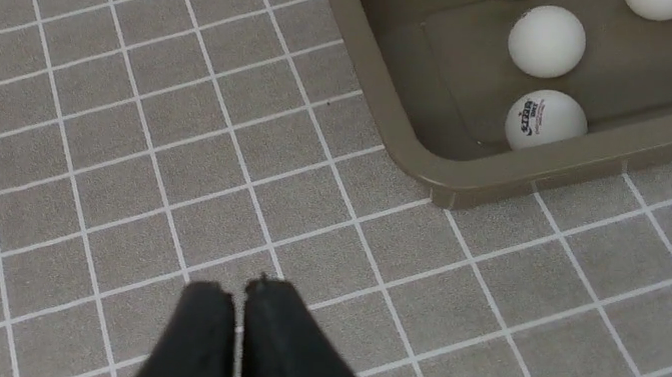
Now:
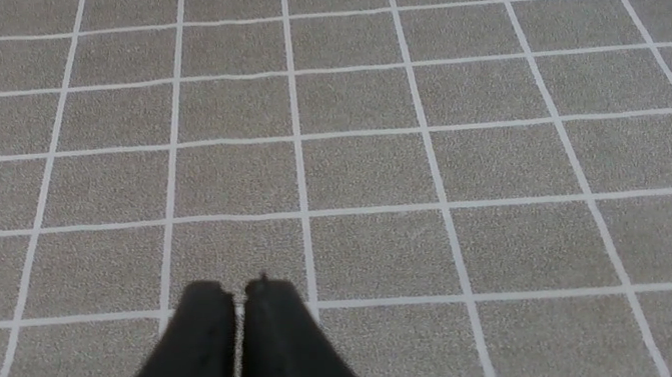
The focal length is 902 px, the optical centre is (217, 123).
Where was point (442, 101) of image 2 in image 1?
hidden
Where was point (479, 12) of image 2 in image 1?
[231, 202]
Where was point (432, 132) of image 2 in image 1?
hidden
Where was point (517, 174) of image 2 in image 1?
hidden
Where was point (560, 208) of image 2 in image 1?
out of view
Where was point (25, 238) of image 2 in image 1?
out of view
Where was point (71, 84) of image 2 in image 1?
out of view
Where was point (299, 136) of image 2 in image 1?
[112, 366]
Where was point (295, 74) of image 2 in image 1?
[100, 298]
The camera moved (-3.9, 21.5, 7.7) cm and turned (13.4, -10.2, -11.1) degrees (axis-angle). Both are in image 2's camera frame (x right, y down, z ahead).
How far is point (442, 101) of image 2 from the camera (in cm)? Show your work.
Same point in image 1: hidden, so can't triangulate
Estimated depth ≈ 35.0 cm
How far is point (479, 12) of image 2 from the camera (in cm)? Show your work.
Same point in image 1: (231, 202)
Lens distortion: small
With the camera's turn undone = (231, 202) rotated by (-13.4, 10.2, 11.1) degrees = (360, 443)
Shift in y = 443 − 12 = 431 px
Pixels from centre = 443 − 123 = 320 px
Depth = (focal length × move down − pixels from centre × move ahead) / shift = (902 × 21.5 − 320 × 7.7) / 431 = (19393 − 2464) / 431 = 16929 / 431 = 39.3 cm
